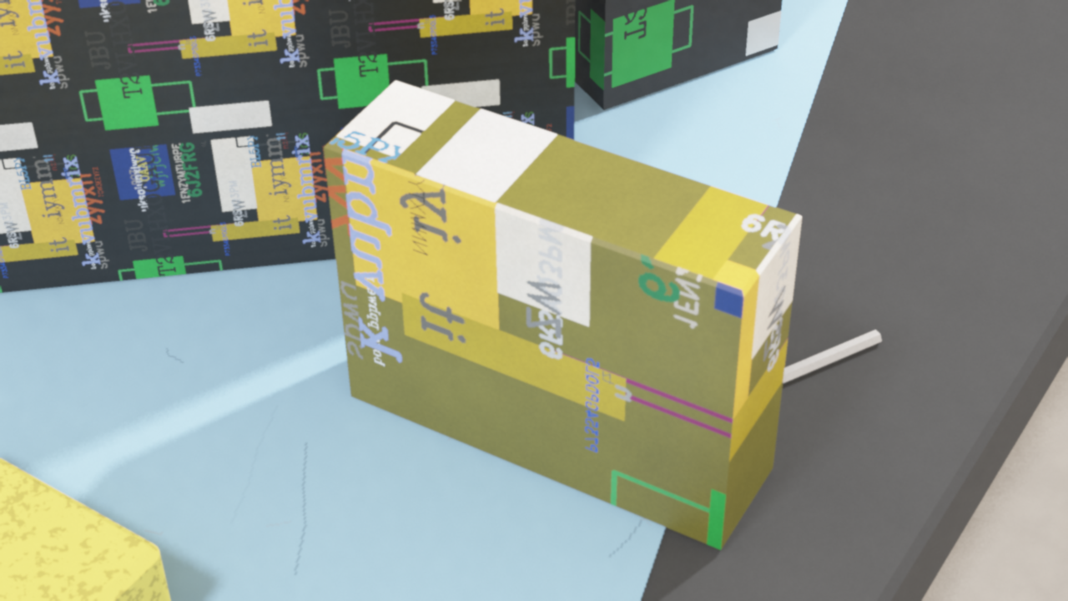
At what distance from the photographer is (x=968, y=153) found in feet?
1.553

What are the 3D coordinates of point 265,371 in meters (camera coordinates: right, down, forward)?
(-0.061, 0.016, 0.414)

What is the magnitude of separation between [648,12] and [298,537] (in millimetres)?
176

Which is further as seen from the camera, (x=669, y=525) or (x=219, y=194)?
(x=219, y=194)

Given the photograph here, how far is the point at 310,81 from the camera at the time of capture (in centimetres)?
40.7

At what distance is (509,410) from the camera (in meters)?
0.380

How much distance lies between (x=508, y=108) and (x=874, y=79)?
0.420ft

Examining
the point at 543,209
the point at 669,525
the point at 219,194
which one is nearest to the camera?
the point at 543,209

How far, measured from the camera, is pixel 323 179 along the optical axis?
1.396 feet

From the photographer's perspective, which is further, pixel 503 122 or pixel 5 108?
pixel 5 108

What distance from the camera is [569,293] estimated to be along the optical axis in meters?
0.349

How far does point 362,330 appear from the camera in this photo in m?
0.390

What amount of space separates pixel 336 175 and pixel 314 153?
59 mm

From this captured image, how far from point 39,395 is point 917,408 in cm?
19.7

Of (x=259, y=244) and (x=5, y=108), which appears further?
(x=259, y=244)

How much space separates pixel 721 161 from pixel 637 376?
0.131m

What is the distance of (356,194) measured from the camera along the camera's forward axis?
0.363 meters

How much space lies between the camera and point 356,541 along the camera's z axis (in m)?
0.376

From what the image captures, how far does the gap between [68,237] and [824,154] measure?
19.3 centimetres

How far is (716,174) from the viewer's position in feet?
1.531

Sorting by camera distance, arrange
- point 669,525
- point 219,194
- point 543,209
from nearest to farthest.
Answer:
1. point 543,209
2. point 669,525
3. point 219,194

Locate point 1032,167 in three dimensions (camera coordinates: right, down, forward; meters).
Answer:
(0.129, -0.034, 0.469)

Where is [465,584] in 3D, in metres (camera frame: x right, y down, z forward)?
(-0.014, 0.058, 0.368)
